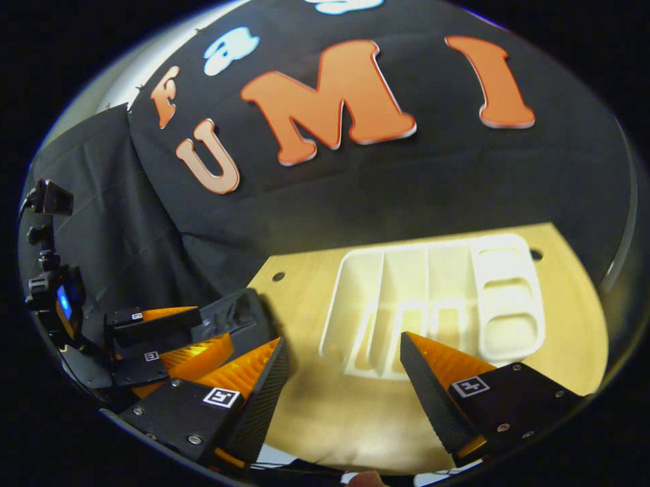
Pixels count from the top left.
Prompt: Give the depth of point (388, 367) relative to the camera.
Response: roughly 334 mm

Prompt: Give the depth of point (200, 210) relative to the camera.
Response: roughly 778 mm

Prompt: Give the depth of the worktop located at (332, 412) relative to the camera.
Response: roughly 285 mm

